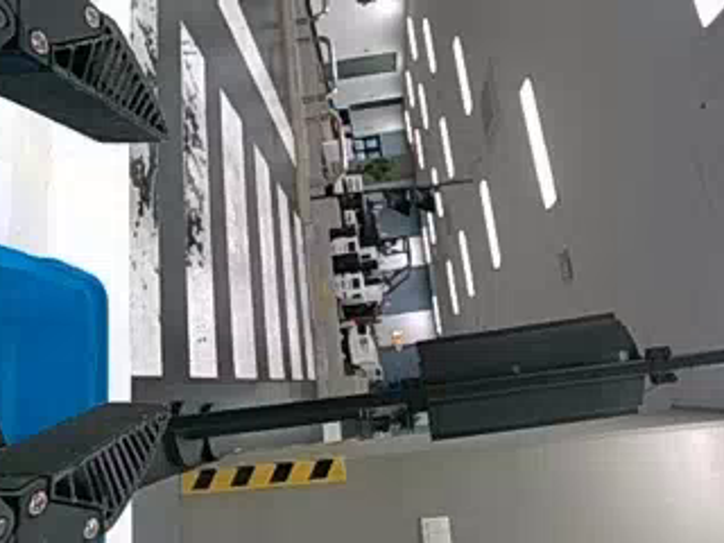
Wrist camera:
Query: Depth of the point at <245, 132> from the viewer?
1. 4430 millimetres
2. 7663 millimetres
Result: 1
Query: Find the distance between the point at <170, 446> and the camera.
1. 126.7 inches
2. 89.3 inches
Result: 2
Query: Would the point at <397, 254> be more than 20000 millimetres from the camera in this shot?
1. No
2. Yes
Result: 1
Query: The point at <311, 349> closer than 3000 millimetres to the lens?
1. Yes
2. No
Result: 2
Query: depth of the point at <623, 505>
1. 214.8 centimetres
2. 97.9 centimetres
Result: 1
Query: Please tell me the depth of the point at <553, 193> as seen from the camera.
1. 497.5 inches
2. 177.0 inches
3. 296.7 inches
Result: 2
